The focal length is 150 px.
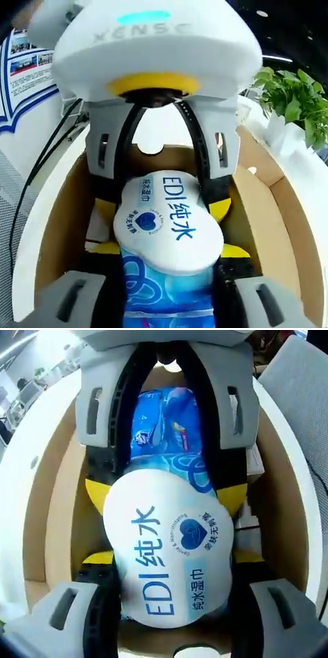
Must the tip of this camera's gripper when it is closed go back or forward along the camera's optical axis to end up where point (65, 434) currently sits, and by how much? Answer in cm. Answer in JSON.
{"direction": "forward", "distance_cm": 8.5}

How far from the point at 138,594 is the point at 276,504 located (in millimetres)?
120

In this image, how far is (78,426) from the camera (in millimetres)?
66

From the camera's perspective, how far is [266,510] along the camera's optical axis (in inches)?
4.23

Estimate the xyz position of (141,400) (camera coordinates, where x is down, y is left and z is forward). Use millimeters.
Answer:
(-130, 34, 171)

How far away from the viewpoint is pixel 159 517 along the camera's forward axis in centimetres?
7.5

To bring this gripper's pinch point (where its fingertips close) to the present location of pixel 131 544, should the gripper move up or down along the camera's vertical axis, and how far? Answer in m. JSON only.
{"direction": "up", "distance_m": 0.018}

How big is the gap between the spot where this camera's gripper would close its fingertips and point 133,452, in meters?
0.10

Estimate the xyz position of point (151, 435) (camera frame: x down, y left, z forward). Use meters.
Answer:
(-0.062, 0.014, 0.144)

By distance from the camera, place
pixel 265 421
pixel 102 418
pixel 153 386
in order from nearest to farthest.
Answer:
1. pixel 102 418
2. pixel 265 421
3. pixel 153 386

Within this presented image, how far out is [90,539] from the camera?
96 millimetres

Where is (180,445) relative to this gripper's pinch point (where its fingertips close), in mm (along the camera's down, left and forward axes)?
(-94, -13, 11)

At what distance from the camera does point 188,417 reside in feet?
0.53

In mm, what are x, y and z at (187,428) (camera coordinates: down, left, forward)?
(-75, -27, 153)

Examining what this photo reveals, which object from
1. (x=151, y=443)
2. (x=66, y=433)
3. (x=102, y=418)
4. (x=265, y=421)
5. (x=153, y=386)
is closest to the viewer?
(x=102, y=418)

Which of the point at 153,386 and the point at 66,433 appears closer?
the point at 153,386

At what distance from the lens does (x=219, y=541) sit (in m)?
0.07

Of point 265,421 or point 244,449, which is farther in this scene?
point 265,421

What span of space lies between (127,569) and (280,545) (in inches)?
4.51

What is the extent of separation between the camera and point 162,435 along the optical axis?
13.9 centimetres

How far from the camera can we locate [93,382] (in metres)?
0.05

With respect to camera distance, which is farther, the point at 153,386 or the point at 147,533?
the point at 153,386

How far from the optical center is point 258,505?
122mm

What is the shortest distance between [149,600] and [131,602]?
0.01m

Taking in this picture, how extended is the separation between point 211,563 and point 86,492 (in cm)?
9.8

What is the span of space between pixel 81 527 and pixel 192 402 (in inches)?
7.76

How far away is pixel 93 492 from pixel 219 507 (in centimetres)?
7.7
